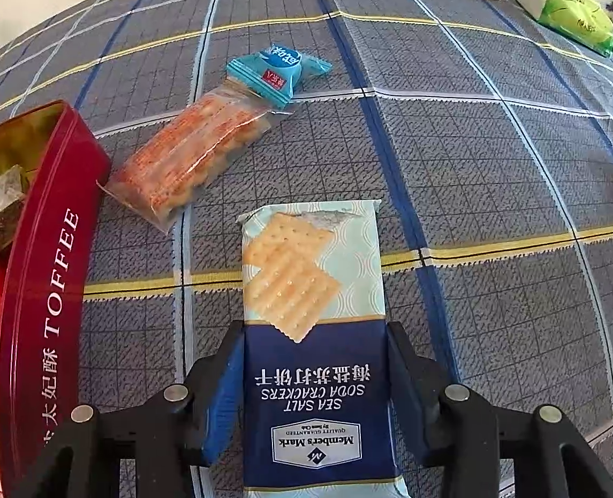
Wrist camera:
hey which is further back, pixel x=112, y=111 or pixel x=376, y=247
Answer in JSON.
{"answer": "pixel x=112, y=111"}
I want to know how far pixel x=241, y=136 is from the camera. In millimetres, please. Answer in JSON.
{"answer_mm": 157}
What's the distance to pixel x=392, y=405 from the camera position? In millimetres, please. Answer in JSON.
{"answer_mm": 94}
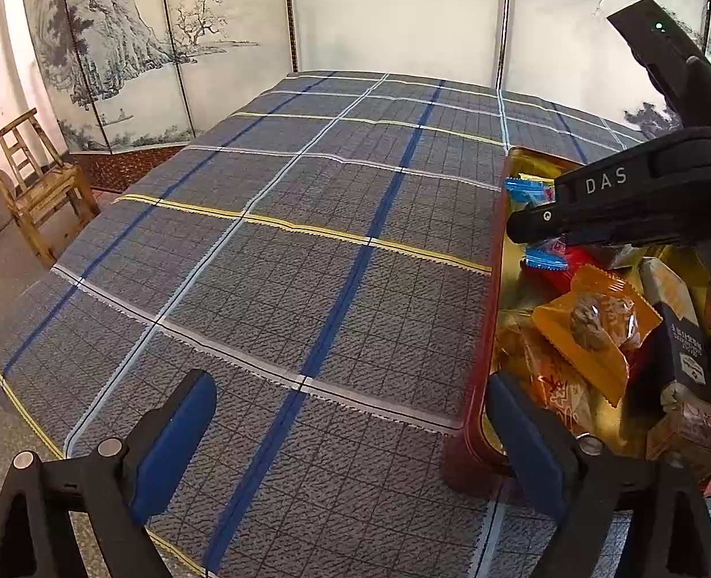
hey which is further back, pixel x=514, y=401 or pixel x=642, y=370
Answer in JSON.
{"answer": "pixel x=642, y=370"}
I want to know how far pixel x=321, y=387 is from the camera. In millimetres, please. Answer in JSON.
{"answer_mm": 165}
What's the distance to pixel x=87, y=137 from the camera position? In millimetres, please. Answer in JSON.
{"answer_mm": 1160}
